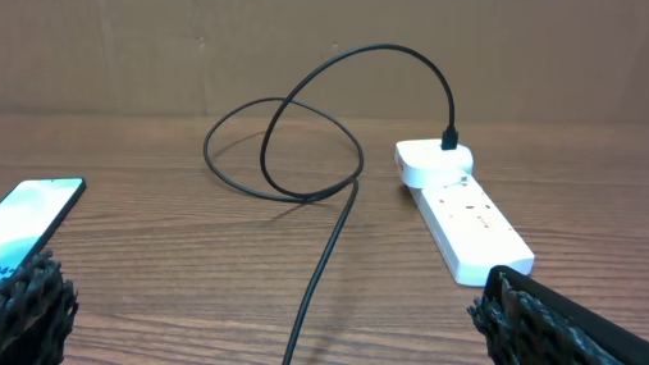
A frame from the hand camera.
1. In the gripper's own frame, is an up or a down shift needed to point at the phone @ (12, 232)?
It's down.
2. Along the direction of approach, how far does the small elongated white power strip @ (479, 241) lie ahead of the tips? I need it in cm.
Still 20.0 cm.
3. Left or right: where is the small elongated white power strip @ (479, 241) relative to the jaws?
Should be right.
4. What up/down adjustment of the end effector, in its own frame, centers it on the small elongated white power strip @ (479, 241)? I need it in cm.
You'd move 15.0 cm down.
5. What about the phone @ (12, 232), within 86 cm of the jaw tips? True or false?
True.
